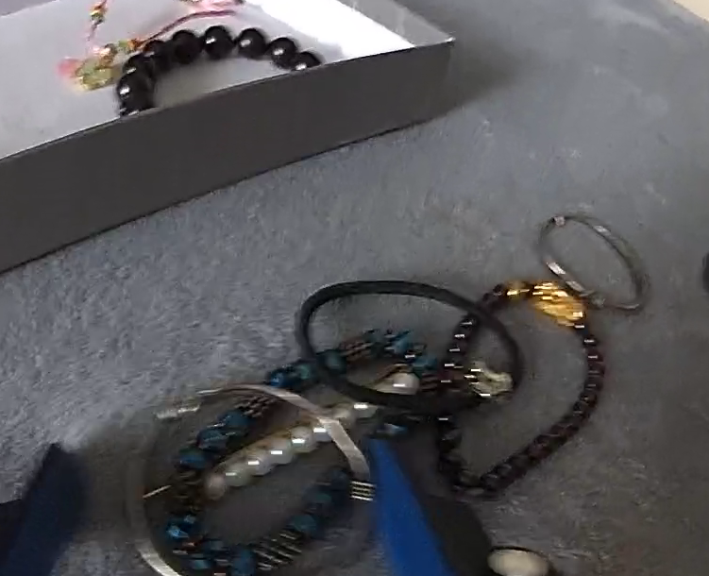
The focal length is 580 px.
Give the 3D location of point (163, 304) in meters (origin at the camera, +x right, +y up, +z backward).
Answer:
(-0.047, -0.004, -0.140)

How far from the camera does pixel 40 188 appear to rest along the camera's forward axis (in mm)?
123

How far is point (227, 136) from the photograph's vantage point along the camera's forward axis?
159 mm

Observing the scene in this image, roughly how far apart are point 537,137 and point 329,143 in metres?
0.107

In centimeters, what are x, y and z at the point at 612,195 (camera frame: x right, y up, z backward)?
(11.3, 3.9, -23.2)

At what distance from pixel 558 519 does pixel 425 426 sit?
4.0 centimetres

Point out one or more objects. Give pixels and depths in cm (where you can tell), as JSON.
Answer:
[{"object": "tangled bracelets", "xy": [378, 403]}, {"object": "tray", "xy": [0, 243], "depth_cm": 12.5}, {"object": "silver bangle", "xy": [255, 507]}]

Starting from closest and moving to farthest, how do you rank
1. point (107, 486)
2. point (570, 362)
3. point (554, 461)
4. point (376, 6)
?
point (107, 486) → point (554, 461) → point (570, 362) → point (376, 6)

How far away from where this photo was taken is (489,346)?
156 millimetres

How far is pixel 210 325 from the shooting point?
13.9cm

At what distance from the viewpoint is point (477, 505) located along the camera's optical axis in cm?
12.3

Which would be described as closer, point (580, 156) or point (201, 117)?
point (201, 117)

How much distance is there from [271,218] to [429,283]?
0.050 meters

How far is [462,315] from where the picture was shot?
0.534ft

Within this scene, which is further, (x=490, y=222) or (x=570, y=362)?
(x=490, y=222)

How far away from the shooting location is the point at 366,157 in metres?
0.205

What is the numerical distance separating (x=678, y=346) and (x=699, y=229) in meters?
0.089

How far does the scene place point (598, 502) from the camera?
0.130 meters
